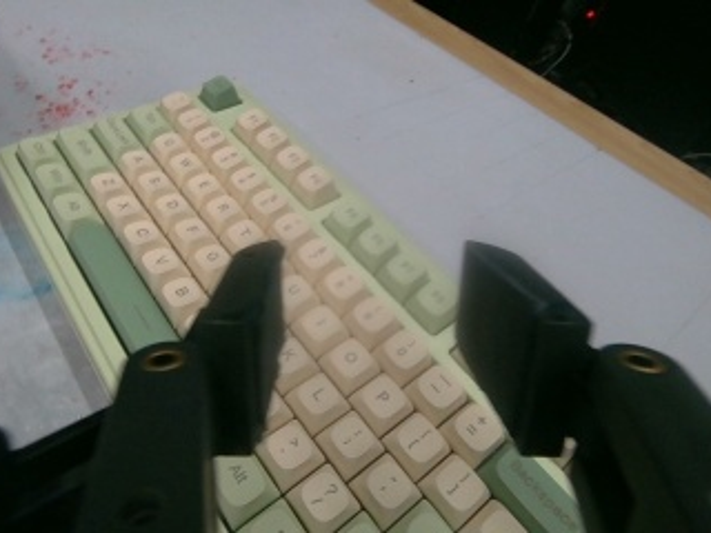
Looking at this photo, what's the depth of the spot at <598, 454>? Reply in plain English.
Seen from the camera, the spot at <598, 454> lies at a depth of 6.8 centimeters.

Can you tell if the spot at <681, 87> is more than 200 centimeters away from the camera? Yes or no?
No

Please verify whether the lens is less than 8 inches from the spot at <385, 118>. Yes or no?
No

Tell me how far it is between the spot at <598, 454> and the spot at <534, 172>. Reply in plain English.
Measured point to point, the spot at <598, 454> and the spot at <534, 172> are 30.8 centimeters apart.

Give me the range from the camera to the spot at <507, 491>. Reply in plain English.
From the viewpoint of this photo, the spot at <507, 491> is 16.0 centimeters away.

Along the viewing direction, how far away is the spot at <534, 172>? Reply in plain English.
The distance between the lens and the spot at <534, 172> is 34.6 centimeters.

